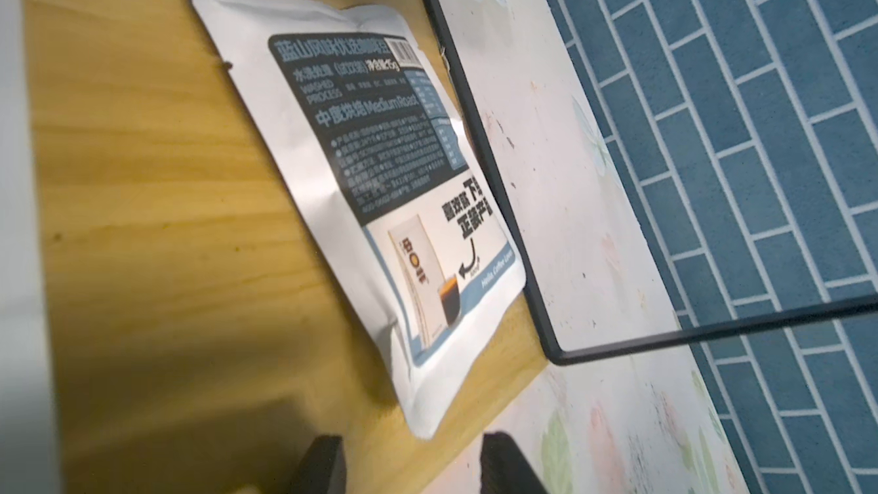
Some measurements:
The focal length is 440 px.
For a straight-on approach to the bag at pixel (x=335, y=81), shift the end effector 0.02 m to the left and 0.06 m up.
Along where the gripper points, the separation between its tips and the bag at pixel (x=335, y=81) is 0.06 m.
